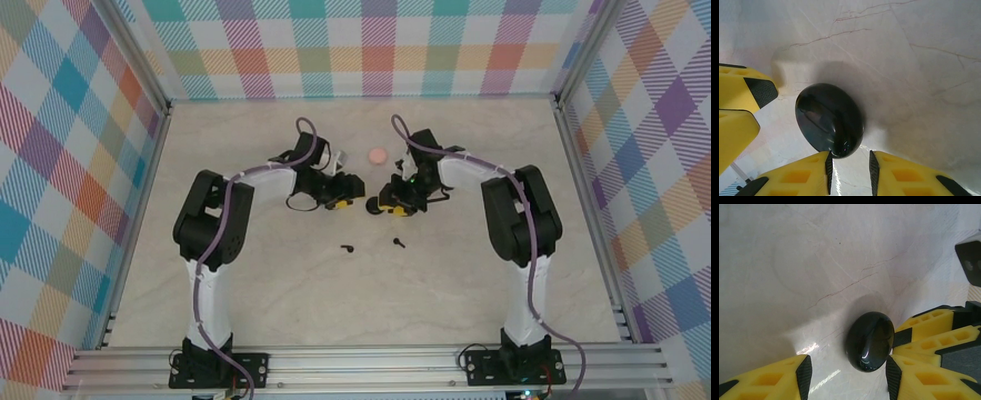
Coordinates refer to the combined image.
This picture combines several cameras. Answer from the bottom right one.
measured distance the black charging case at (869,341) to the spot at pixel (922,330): 6.6 cm
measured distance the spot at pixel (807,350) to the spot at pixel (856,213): 9.8 cm
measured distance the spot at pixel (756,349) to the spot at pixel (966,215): 43.2 cm
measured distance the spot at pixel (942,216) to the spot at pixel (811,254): 23.0 cm
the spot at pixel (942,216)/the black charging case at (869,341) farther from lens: The spot at pixel (942,216)
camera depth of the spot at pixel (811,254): 9.2 cm
